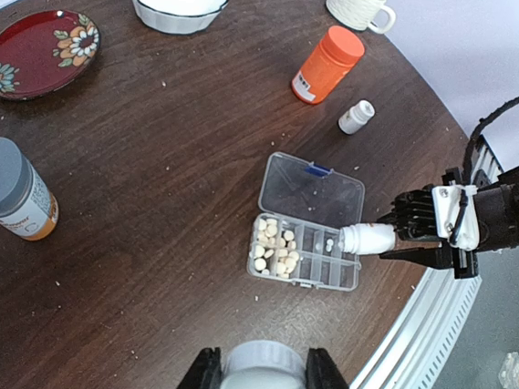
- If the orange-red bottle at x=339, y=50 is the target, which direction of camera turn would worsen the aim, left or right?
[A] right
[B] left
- B
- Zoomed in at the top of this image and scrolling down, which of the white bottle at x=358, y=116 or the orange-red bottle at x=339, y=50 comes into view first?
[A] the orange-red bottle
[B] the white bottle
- A
